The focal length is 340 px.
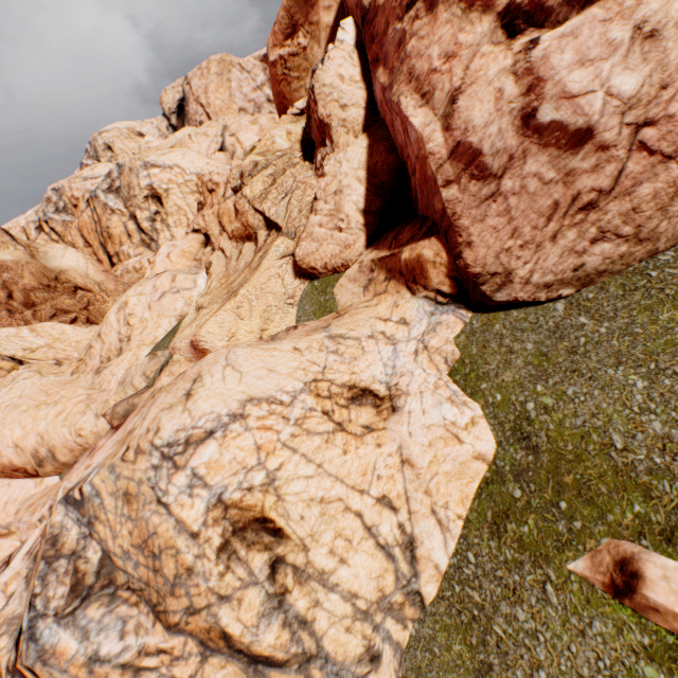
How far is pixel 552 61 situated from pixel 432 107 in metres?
1.37

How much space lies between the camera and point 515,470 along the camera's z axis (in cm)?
347

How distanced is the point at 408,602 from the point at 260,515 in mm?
1854

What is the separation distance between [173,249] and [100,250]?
1960 centimetres

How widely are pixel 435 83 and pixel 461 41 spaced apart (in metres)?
0.46

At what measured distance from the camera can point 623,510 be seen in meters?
2.83

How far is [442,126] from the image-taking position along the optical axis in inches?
164

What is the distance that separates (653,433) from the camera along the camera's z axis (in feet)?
9.45

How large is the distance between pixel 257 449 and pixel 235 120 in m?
65.9

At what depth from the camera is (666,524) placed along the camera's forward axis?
2639mm

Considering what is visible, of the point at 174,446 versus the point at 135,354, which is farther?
the point at 135,354

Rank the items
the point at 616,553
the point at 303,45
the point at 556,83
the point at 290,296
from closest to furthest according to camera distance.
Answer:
the point at 616,553 < the point at 556,83 < the point at 290,296 < the point at 303,45

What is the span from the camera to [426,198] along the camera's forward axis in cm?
479

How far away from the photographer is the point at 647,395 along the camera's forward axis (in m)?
3.00

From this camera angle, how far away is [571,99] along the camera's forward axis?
330 centimetres

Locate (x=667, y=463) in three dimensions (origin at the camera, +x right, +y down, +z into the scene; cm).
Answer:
(268, 101, 276)

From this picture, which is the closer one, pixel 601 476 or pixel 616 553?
pixel 616 553

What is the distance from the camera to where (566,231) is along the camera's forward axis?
372 cm

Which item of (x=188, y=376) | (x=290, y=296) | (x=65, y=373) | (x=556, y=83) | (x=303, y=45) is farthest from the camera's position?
(x=65, y=373)

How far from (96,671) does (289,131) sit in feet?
30.9

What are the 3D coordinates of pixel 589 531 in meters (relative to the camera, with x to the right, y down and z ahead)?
(2.15, 1.65, 2.91)

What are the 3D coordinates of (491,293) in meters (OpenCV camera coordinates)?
(1.88, -0.56, 4.19)

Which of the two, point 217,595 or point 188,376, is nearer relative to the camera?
point 217,595
